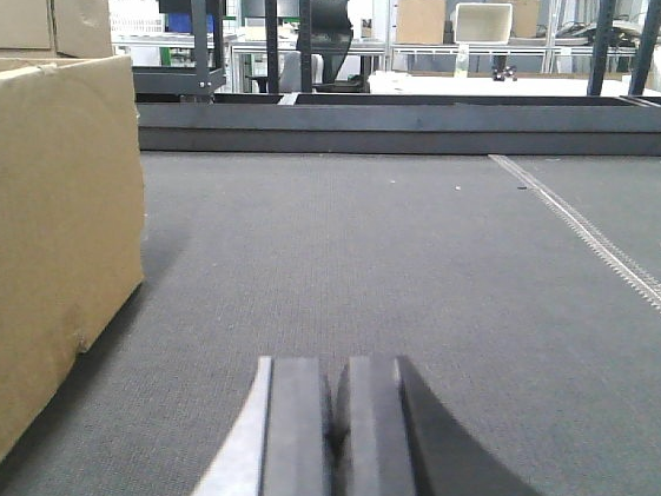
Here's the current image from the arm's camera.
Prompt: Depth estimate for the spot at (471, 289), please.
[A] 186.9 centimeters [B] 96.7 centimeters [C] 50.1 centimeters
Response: C

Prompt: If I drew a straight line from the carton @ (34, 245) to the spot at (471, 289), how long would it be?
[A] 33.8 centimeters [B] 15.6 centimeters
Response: A

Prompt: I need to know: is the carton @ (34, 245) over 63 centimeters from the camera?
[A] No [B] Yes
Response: A

